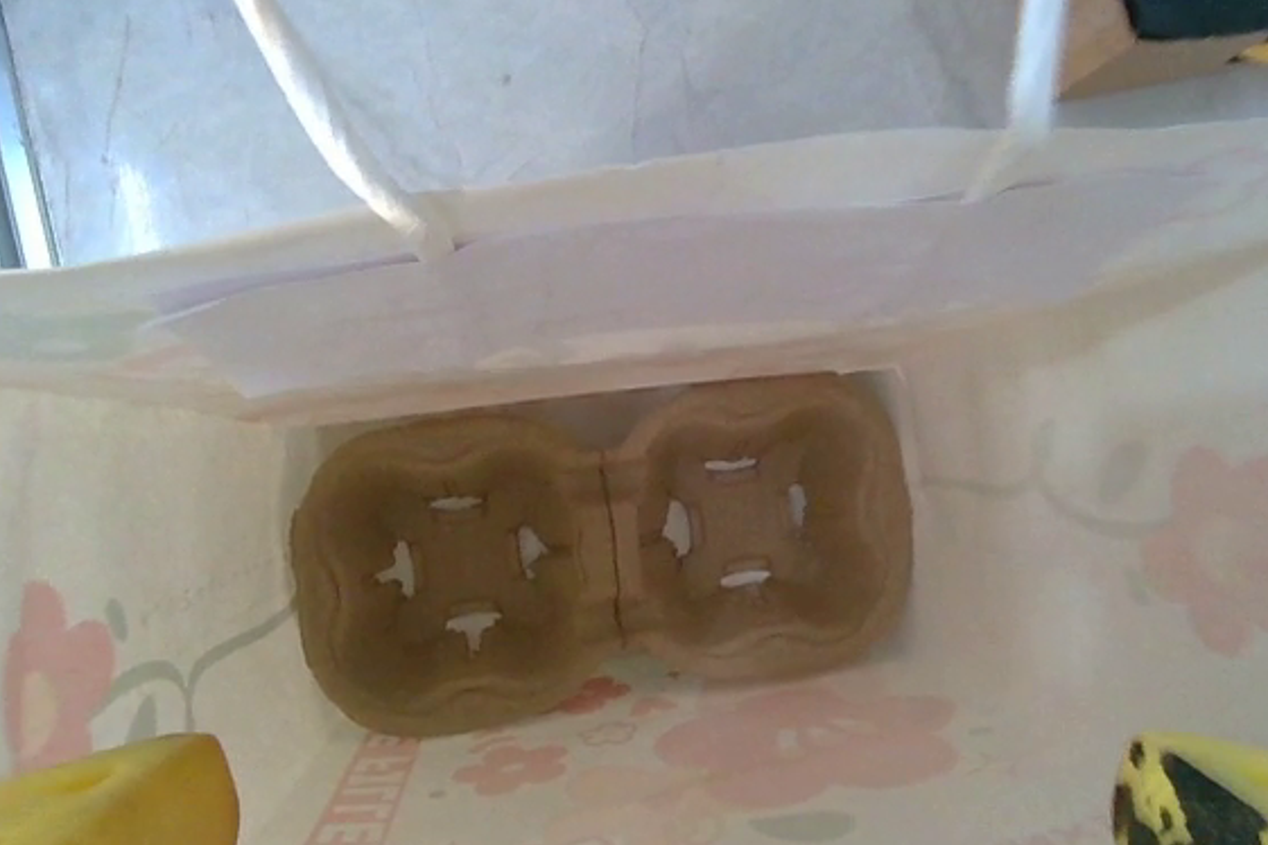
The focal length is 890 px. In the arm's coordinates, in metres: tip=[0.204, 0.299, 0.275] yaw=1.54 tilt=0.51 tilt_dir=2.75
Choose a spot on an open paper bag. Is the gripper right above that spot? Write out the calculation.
Open paper bag: pixel (1214, 556)
Going straight down, the gripper lands at: (541, 551)
Offset right in the picture ~ 0.123 m
Offset up in the picture ~ 0.014 m
Picture right, in the arm's axes = (cos(yaw), sin(yaw)) = (cos(1.54), sin(1.54)) = (0.031, 1.000)
Picture up, in the arm's axes = (-sin(yaw), cos(yaw)) = (-1.000, 0.031)
Move = offset right * picture right + offset up * picture up = 0.123 * (0.031, 1.000) + 0.014 * (-1.000, 0.031) = (-0.010, 0.123) m
Target = tip + move = (0.204, 0.299) + (-0.010, 0.123) = (0.194, 0.422) m
Distance to move = sqrt((-0.010)**2 + 0.123**2) = 0.123 m
Lined up (within 0.02 m)? 0.123 >= 0.02, so no
